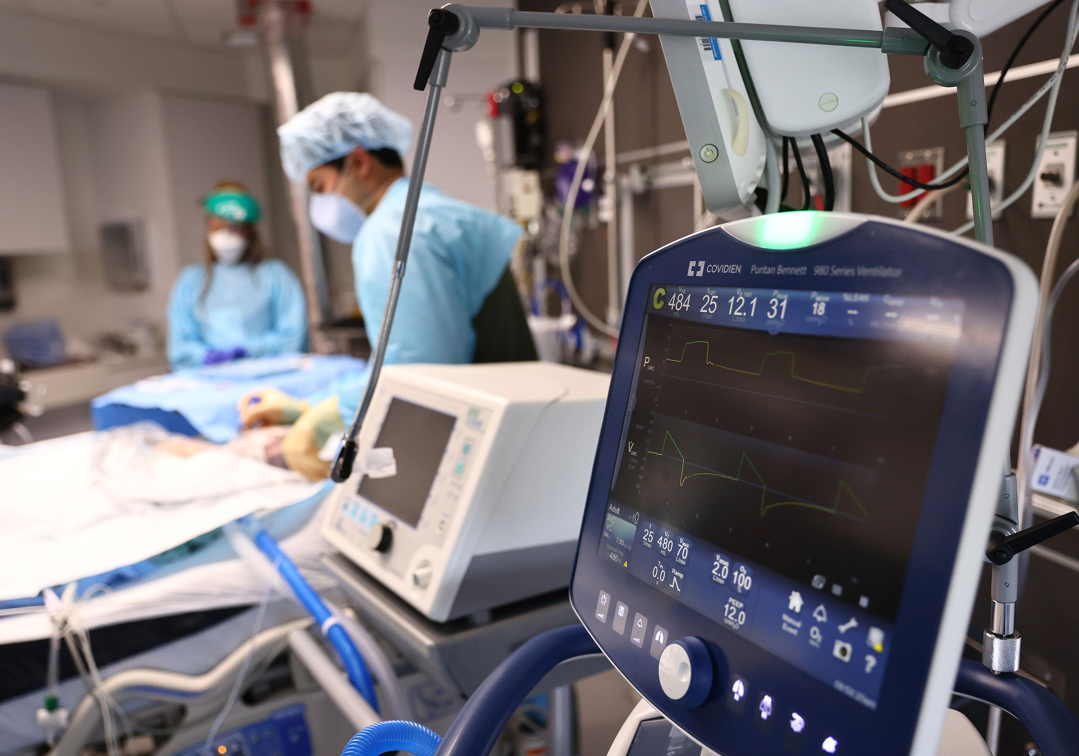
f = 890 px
the ventilator monitor at x=472, y=483 how wide Answer: 335 mm
Before I go further, how long is the black adjustment lever at x=435, y=43? Answer: 70 mm
What's the real length of the blue surgical cap at x=340, y=132, longest dimension? Answer: 286 mm
Which has the lower depth value, the black adjustment lever at x=435, y=43 or the ventilator monitor at x=472, y=483? Answer: the black adjustment lever
